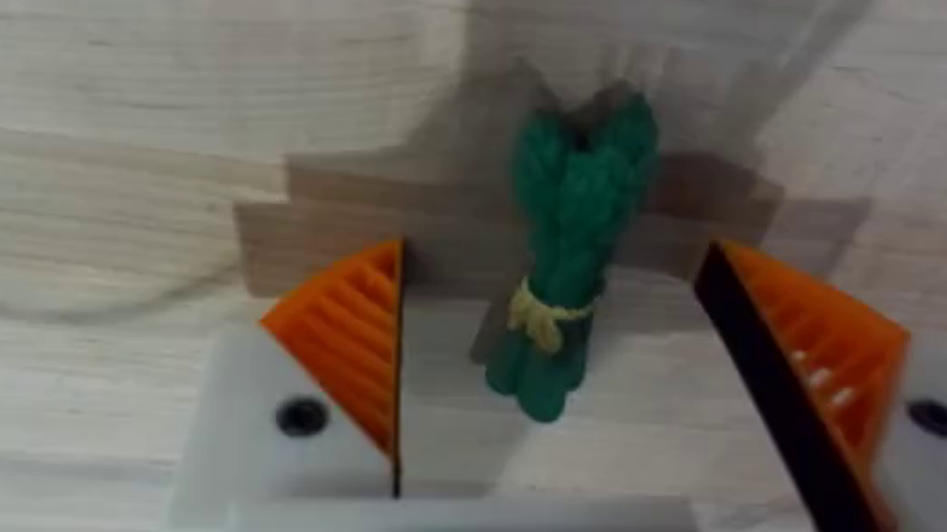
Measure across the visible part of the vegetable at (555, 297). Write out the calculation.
True size ≈ 9.5 cm
Edge pixels: (532, 416), (596, 96)
Apparent size = √((596 - 532)² + (416 - 96)²) = 326 px
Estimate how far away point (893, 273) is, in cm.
19.3
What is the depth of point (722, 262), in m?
0.18
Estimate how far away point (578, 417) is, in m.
0.22
